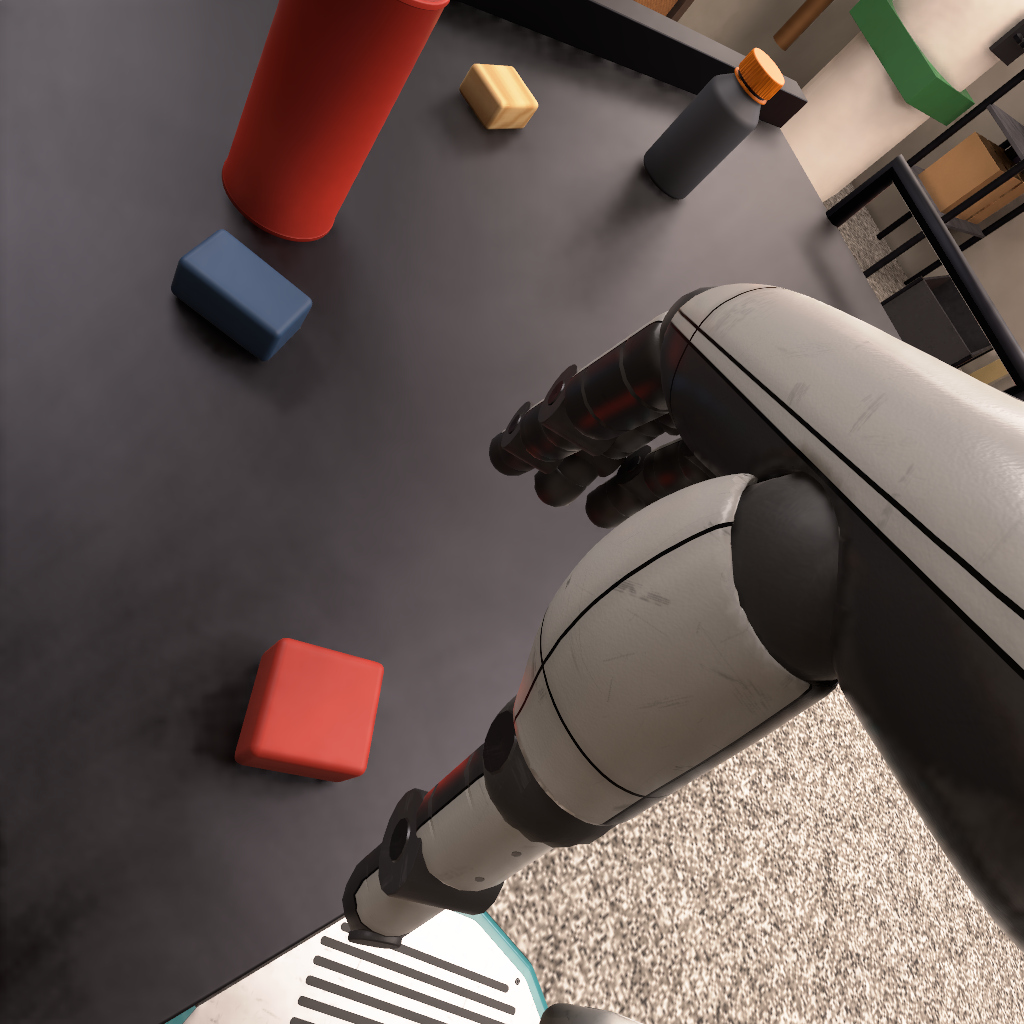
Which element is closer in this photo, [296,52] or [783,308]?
[783,308]

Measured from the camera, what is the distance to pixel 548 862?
4.618 ft

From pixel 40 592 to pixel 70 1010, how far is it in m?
0.15

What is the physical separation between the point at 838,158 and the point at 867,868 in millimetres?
3275

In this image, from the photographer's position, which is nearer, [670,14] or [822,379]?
[822,379]

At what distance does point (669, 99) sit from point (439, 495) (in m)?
0.72

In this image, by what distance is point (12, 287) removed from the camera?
321mm

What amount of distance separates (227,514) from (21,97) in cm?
24.9

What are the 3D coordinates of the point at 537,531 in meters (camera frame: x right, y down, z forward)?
(0.016, 0.012, 0.444)

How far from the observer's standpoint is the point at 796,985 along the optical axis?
163.9 centimetres

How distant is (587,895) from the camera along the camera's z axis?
1.43 meters

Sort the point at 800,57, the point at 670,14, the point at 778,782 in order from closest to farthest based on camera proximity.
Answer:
the point at 778,782 → the point at 670,14 → the point at 800,57

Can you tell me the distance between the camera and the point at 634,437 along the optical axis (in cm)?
25.8

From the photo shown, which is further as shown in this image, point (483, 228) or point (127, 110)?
point (483, 228)

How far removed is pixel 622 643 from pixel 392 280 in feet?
1.33

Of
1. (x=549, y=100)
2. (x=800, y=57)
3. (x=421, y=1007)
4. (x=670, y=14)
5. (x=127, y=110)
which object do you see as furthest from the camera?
(x=800, y=57)

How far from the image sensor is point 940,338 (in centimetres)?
364.6

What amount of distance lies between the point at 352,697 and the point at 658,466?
0.16m

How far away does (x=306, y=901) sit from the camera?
0.944 ft

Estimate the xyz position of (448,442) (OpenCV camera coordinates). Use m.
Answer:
(-0.040, -0.043, 0.432)

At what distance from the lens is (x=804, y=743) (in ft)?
6.60

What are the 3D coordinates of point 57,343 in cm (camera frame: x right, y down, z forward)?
(-21.1, -7.8, 32.2)

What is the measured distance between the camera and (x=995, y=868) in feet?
0.24
